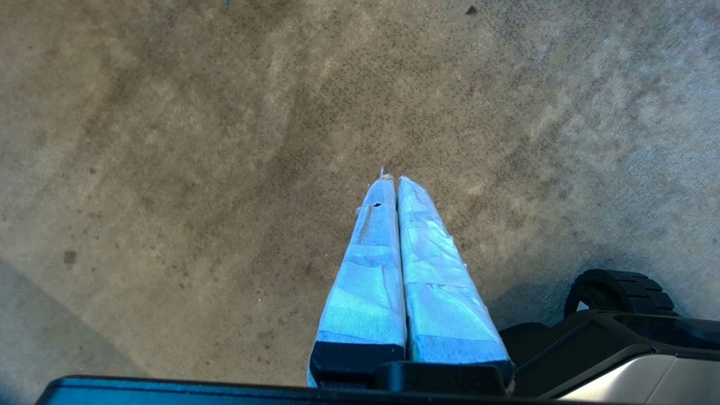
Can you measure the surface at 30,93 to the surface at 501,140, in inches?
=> 25.5
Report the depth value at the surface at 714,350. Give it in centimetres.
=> 29.2
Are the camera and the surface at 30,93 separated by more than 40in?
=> nope
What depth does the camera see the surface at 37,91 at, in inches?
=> 19.3
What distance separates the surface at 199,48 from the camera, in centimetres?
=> 47.9
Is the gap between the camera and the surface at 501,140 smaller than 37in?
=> yep
